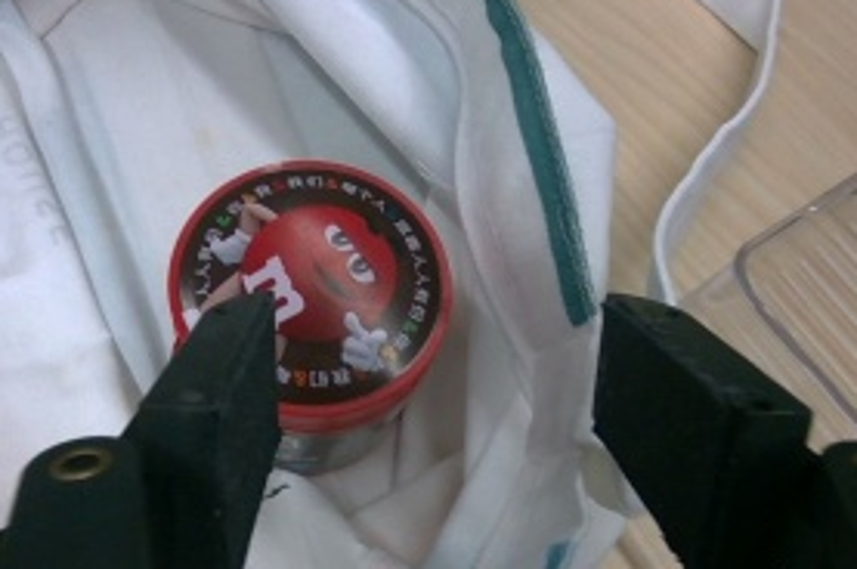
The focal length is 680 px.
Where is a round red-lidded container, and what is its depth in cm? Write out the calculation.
Location: (310, 233)
Edges: (226, 183), (402, 402)
Apparent size = √((402 − 226)² + (402 − 183)²) = 281 px
True size ≈ 6.7 cm
Depth = focal length × true size / apparent size = 680 × 6.7 / 281 = 16.2 cm
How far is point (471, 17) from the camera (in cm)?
19.2
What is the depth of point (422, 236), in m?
0.162
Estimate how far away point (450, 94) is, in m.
0.206
